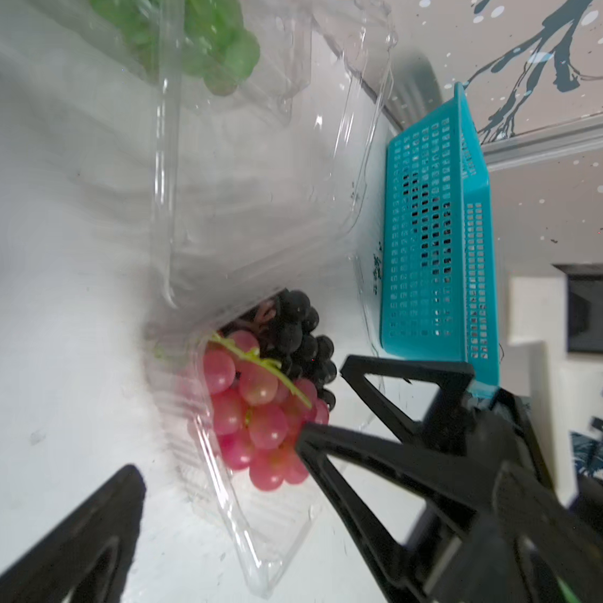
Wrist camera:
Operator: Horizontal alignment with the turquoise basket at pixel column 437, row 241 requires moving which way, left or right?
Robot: right
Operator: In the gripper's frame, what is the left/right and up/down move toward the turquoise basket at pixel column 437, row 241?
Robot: right by 13.8 centimeters / down by 6.5 centimeters
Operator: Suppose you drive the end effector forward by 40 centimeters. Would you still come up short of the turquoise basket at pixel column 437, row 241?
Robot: no
